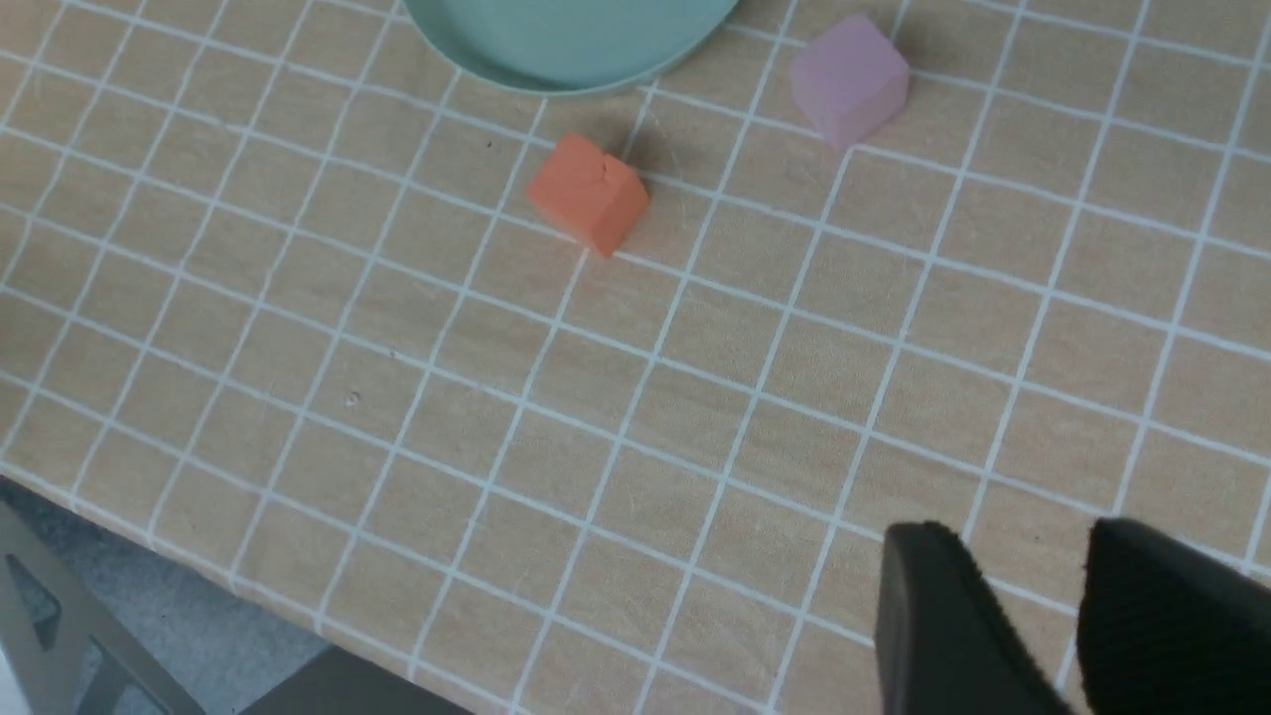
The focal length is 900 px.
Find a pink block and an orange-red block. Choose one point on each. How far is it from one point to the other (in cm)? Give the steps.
Pink block: at (849, 71), depth ≈ 36.8 cm
Orange-red block: at (589, 195), depth ≈ 37.8 cm
Gap in the image plane ≈ 11.7 cm
Depth gap = 37.8 − 36.8 = 1.0 cm
Distance = √(gap in the image plane² + depth gap²) = √(11.7² + 1.0²) = 11.7 cm
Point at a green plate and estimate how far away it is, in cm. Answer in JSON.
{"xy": [540, 46], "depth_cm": 43.3}
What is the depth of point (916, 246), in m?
0.383
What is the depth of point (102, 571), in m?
1.102
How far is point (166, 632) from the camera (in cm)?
107.8
